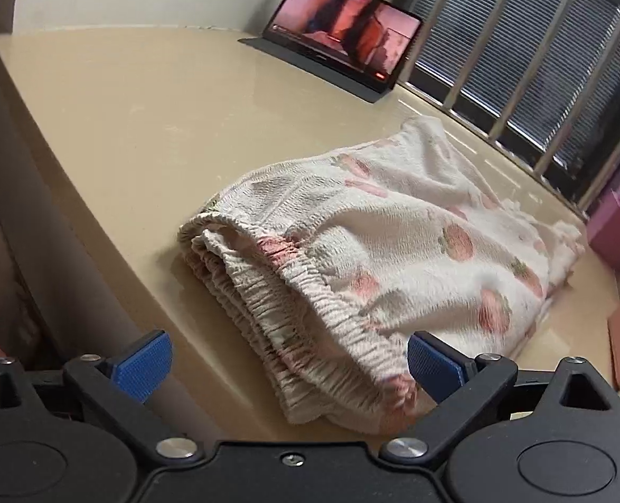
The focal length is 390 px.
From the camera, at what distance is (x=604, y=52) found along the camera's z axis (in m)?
0.569

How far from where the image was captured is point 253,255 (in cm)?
20.7

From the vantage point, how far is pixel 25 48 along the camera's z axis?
372 millimetres

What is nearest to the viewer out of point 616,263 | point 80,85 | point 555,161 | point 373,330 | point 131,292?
point 373,330

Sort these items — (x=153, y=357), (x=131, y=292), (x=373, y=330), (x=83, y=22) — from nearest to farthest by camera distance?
1. (x=153, y=357)
2. (x=373, y=330)
3. (x=131, y=292)
4. (x=83, y=22)

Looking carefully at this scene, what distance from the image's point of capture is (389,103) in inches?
27.77

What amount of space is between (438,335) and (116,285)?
191 millimetres

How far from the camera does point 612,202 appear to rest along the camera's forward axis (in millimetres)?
601

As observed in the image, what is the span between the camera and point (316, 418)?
18.8 centimetres

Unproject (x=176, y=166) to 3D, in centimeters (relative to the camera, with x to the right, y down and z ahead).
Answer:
(-10.7, -6.8, 30.1)

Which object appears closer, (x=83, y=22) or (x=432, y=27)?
(x=83, y=22)

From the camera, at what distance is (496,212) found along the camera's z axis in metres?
0.435

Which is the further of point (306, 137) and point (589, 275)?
point (589, 275)

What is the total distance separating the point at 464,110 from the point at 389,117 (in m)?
0.335

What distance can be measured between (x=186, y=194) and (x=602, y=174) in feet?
2.746

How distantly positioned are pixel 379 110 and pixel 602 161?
0.541 m

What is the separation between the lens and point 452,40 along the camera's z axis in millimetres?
801

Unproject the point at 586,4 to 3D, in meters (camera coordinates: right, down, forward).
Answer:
(0.610, -0.523, 0.565)

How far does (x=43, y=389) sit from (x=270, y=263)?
5.45 inches

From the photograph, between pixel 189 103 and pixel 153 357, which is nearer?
pixel 153 357

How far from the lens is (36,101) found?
294 millimetres

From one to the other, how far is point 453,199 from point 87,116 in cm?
38.1

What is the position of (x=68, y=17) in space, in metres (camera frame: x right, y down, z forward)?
(-0.377, -0.369, 0.453)
